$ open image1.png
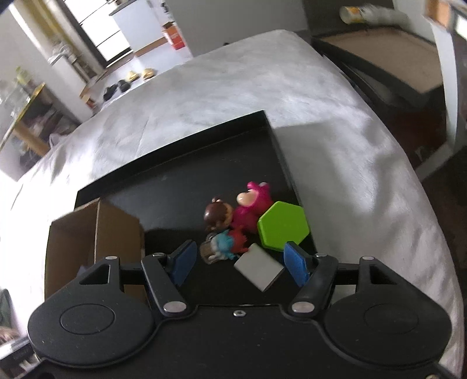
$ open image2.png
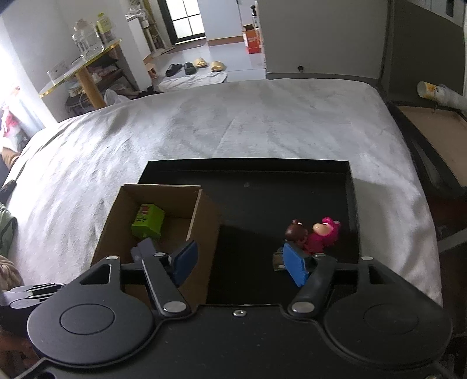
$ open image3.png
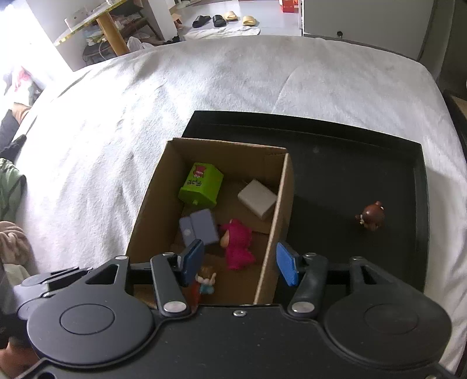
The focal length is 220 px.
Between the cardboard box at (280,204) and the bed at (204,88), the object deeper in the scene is the bed.
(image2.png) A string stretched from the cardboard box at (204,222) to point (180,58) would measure 2.660 m.
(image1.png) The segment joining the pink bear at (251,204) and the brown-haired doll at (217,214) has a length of 0.041 m.
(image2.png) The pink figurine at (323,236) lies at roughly 0.296 m from the camera.
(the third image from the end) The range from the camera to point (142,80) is 1.604 m.
